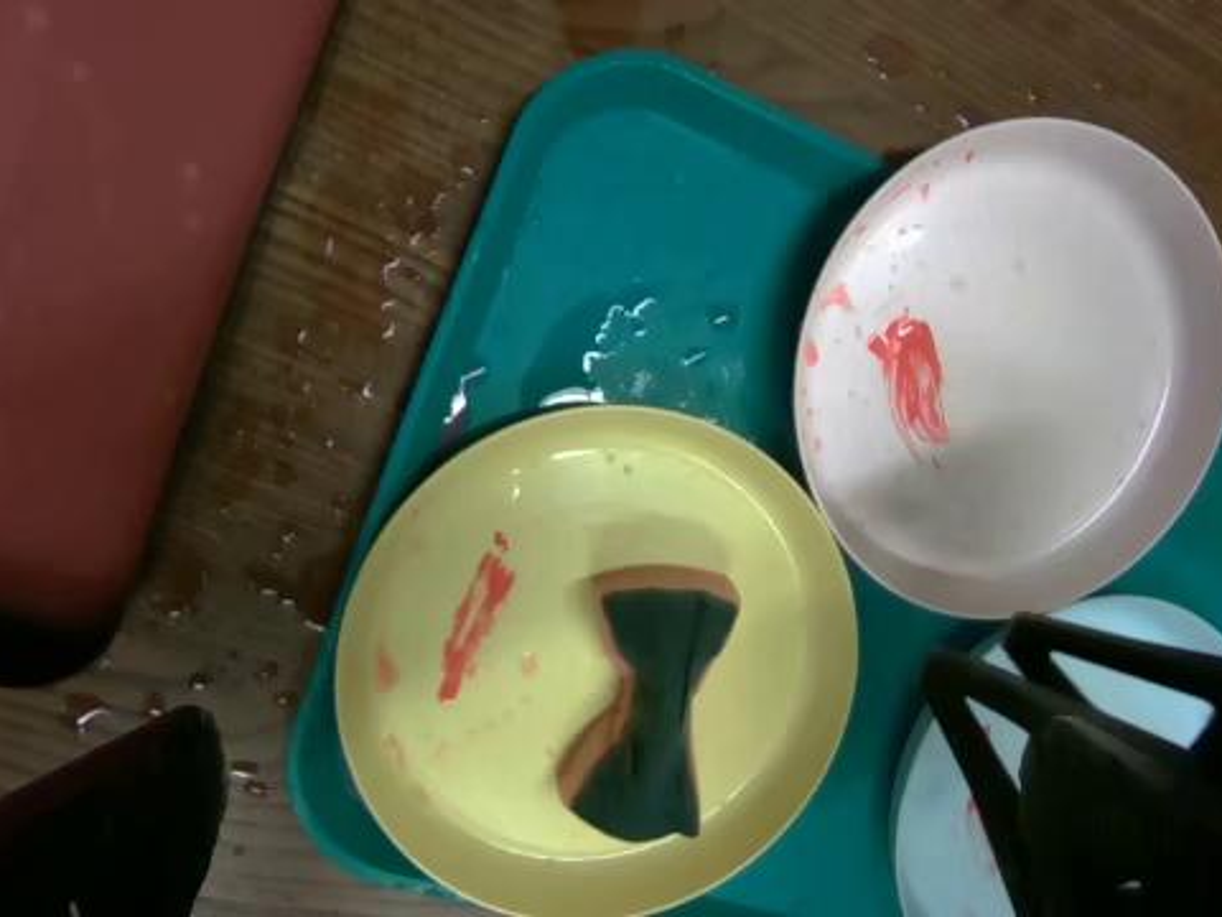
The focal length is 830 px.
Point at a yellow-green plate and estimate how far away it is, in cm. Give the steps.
Location: (604, 487)
Opposite edges: (339, 662), (856, 662)
Span in pixels = 856 − 339 = 517 px
Actual span ≈ 18.8 cm
Distance = focal length × actual span / span in pixels = 830 × 18.8 / 517 = 30.2 cm
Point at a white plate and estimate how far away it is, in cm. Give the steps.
Location: (1022, 342)
Opposite edges: (842, 541), (1189, 193)
Span in pixels = √((1189 − 842)² + (541 − 193)²) = 491 px
Actual span ≈ 18.1 cm
Distance = focal length × actual span / span in pixels = 830 × 18.1 / 491 = 30.6 cm
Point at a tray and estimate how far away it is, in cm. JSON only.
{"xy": [670, 199], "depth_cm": 29.9}
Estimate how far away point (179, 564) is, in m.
0.28
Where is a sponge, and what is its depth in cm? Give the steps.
Location: (627, 778)
Opposite edges: (622, 840), (669, 566)
Span in pixels = √((669 − 622)² + (840 − 566)²) = 278 px
Actual span ≈ 9.6 cm
Distance = focal length × actual span / span in pixels = 830 × 9.6 / 278 = 28.7 cm
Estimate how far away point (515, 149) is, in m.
0.27
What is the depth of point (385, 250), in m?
0.28
